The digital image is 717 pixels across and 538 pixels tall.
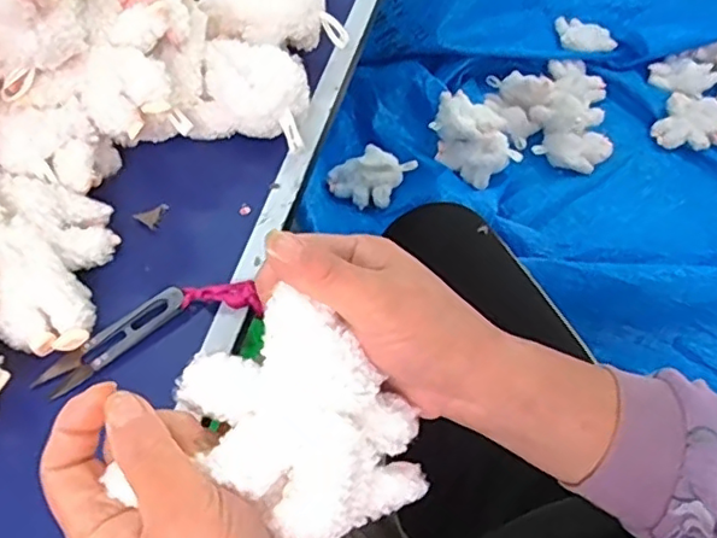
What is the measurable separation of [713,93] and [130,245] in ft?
3.883

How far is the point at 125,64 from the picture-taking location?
46.8 cm

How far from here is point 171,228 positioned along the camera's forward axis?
0.493 meters

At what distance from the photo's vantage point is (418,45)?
50.58 inches

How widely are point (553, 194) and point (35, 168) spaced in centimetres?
90.3

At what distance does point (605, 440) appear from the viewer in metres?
0.333

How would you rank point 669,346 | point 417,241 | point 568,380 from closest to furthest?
1. point 568,380
2. point 417,241
3. point 669,346

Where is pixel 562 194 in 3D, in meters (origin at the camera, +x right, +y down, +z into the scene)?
(0.357, -0.130, 1.169)

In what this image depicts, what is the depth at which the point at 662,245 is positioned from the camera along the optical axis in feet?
3.520

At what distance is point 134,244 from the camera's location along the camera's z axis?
1.582ft

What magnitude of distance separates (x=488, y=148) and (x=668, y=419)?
2.825 feet

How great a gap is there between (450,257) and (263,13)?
268 mm

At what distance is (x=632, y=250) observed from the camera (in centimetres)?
108.2

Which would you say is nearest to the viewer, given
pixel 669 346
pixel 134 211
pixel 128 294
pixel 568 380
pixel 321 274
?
pixel 321 274

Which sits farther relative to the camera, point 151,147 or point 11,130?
point 151,147

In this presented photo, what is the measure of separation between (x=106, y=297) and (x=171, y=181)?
111 millimetres

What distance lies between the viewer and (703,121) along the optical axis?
1.211m

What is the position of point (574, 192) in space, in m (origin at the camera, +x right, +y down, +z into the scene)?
(0.379, -0.134, 1.172)

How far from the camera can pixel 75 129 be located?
0.476 m

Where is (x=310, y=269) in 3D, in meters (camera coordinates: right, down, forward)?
(-0.021, 0.000, 0.297)

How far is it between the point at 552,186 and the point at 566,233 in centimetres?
10.6

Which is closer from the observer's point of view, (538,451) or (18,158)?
(538,451)

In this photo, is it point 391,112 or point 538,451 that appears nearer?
point 538,451
